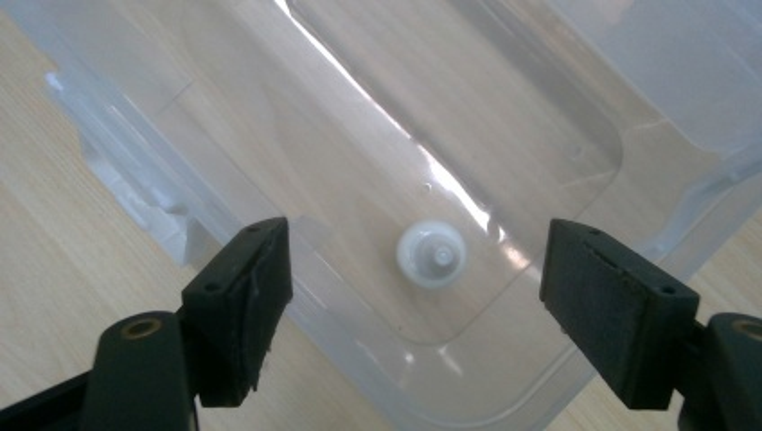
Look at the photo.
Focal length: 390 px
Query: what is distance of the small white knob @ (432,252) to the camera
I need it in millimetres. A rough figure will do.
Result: About 224 mm from the camera.
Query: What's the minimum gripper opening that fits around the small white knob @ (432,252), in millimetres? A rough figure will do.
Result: That'd be about 39 mm.
